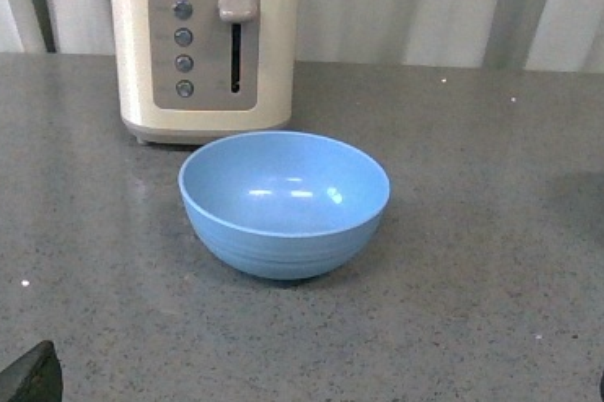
Operator: Quick check: fingertips to the blue bowl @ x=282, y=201, along the approach axis, how far?
Robot: Around 34.6 cm forward.
Operator: In this wrist-cam shot, is the toaster on the left or the right side of the fingers?
Robot: Confirmed: left.
Operator: From the tips of the fingers, how far forward along the approach axis is the toaster?
Robot: Roughly 43.7 cm.
